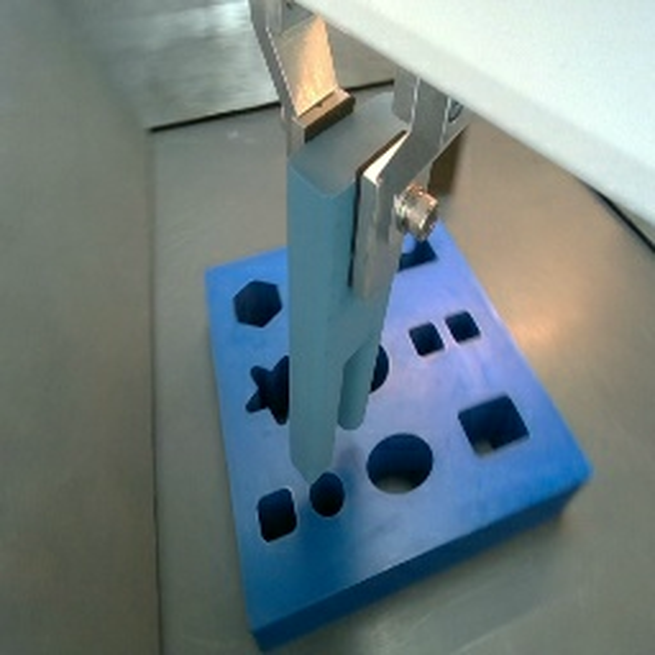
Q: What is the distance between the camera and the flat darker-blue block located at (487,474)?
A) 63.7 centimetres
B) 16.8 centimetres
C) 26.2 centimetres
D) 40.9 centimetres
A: C
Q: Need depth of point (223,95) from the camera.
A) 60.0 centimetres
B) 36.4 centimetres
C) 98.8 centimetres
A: A
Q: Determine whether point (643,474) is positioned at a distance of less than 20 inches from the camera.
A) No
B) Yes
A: B
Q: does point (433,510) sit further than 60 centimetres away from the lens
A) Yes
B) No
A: B
